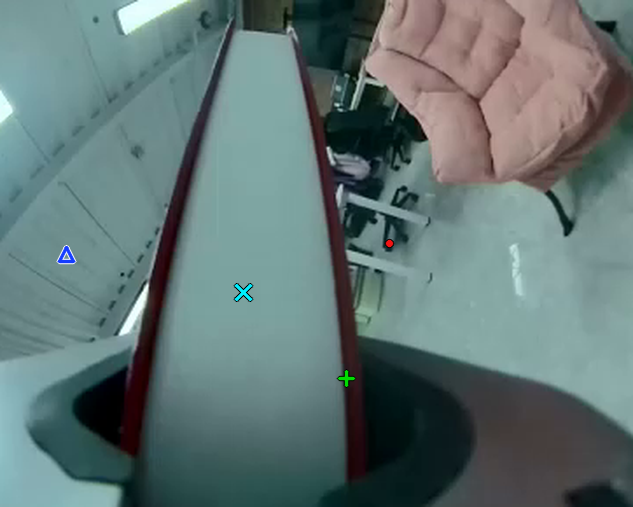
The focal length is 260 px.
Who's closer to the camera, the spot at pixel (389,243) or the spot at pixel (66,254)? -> spot at pixel (66,254)
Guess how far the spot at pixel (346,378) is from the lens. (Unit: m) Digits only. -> 0.06
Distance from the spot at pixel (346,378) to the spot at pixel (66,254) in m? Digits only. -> 2.70
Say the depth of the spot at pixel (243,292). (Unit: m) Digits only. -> 0.06
